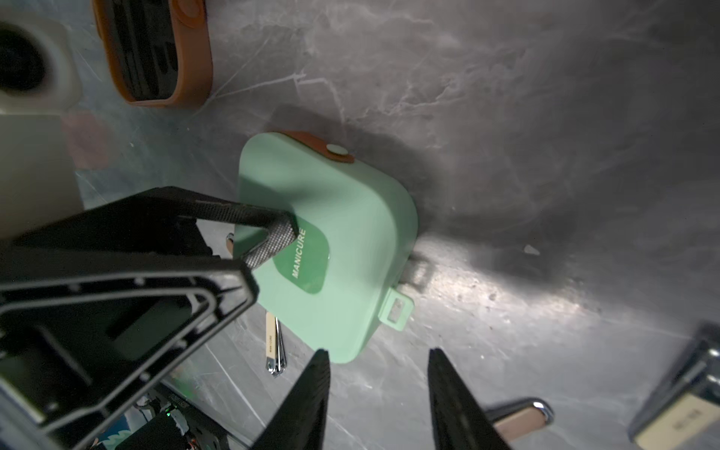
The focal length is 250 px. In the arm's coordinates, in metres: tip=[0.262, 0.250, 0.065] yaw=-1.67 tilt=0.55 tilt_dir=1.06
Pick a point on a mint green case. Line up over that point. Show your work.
Mint green case: pixel (328, 282)
Going straight down, the gripper lands at: (403, 311)
Offset right in the picture ≈ -0.034 m
Offset up in the picture ≈ 0.013 m
Picture right, in the arm's axes = (cos(yaw), sin(yaw)) = (cos(-1.67), sin(-1.67)) = (-0.099, -0.995)
Picture up, in the arm's axes = (-sin(yaw), cos(yaw)) = (0.995, -0.099)
Move = offset right * picture right + offset up * picture up = -0.034 * (-0.099, -0.995) + 0.013 * (0.995, -0.099) = (0.016, 0.033) m
Goal = tip + move = (0.262, 0.250) + (0.016, 0.033) = (0.278, 0.283) m
Length of the move = sqrt(0.016^2 + 0.033^2) = 0.037 m
Lined up to begin with (within 0.02 m)? 0.037 >= 0.02, so no
